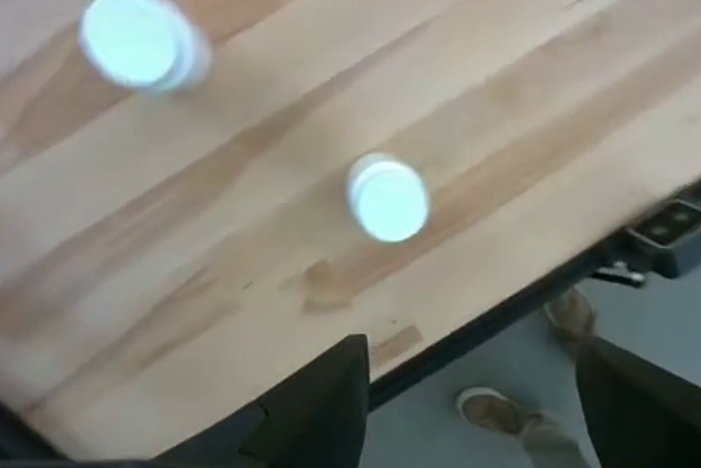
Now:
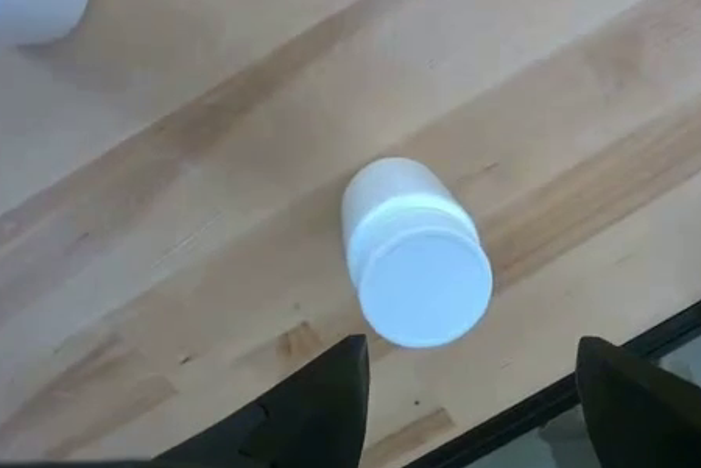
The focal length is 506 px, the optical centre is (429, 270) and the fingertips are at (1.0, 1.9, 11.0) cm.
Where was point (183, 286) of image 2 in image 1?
[248, 235]
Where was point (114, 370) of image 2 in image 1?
[202, 291]
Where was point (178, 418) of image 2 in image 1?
[239, 328]
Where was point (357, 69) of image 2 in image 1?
[352, 103]
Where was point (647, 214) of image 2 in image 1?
[537, 189]
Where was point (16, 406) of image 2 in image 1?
[141, 315]
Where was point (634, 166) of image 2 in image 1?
[525, 158]
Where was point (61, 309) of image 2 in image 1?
[174, 249]
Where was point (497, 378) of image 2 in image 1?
[450, 301]
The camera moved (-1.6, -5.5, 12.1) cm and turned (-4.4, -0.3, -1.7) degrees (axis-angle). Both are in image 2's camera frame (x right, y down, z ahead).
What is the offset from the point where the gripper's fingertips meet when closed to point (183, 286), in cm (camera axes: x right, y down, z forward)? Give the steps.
Same point in image 1: (248, 235)
Lens distortion: small
Without the rotation = (248, 235) rotated by (4.4, 0.3, 1.7) degrees = (251, 190)
Shift in y = 190 - 286 = -96 px
Pixels from centre = 190 - 270 = -80 px
Depth = (focal length · move down - pixels from centre · move ahead) / shift = (506 · (-5.5) - (-80) · 12.1) / (-96) = (-2783 - (-968)) / (-96) = -1815 / (-96) = 18.9 cm
Right of the camera = (x - centre x) · depth / focal length = (183 - 429) · 18.9 / 506 = -9.2 cm
Down from the camera = (y - centre y) · depth / focal length = (286 - 270) · 18.9 / 506 = 0.6 cm
Offset = (right, down, depth) - fingertips = (-9.2, 0.6, 18.9) - (1.0, 1.9, 11.0) = (-10.2, -1.3, 7.9) cm
Would the fingertips close on that exact spot? no
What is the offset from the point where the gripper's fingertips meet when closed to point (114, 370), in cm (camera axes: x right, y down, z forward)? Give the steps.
Same point in image 1: (202, 291)
Lens distortion: small
Without the rotation = (202, 291) rotated by (4.4, 0.3, 1.7) degrees = (205, 245)
Shift in y = 245 - 370 = -125 px
Pixels from centre = 245 - 270 = -25 px
Depth = (focal length · move down - pixels from centre · move ahead) / shift = (506 · (-5.5) - (-25) · 12.1) / (-125) = (-2783 - (-302.5)) / (-125) = -2480.5 / (-125) = 19.8 cm
Right of the camera ≈ -12.5 cm
Down from the camera ≈ 4.0 cm
Offset = (right, down, depth) - fingertips = (-12.5, 4.0, 19.8) - (1.0, 1.9, 11.0) = (-13.5, 2.1, 8.8) cm
Would the fingertips close on that exact spot? no
